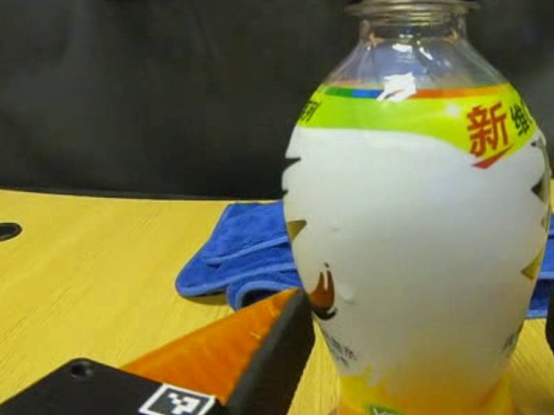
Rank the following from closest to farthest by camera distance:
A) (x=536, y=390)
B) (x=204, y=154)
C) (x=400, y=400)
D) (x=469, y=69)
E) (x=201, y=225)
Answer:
(x=469, y=69) < (x=400, y=400) < (x=536, y=390) < (x=201, y=225) < (x=204, y=154)

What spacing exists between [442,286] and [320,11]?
52.2 cm

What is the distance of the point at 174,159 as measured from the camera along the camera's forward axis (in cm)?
66.5

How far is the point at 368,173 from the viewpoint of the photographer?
0.09 meters

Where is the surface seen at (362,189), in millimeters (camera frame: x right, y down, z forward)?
(17, -4, 90)

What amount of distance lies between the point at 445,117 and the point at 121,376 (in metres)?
0.10

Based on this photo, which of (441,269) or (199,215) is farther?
(199,215)

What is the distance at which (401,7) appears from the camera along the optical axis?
0.09m

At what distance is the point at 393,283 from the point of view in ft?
0.32

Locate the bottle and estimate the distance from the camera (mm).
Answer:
(417, 247), 90 mm

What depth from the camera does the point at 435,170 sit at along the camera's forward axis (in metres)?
0.08

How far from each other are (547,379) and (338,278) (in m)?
0.18

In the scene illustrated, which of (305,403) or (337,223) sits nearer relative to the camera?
(337,223)

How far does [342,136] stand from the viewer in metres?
0.09

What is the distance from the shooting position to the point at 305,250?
110mm

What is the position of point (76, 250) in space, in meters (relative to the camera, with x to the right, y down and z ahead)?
(-0.210, 0.060, 0.435)

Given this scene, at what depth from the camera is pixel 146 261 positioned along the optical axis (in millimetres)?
409

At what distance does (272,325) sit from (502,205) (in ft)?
0.27
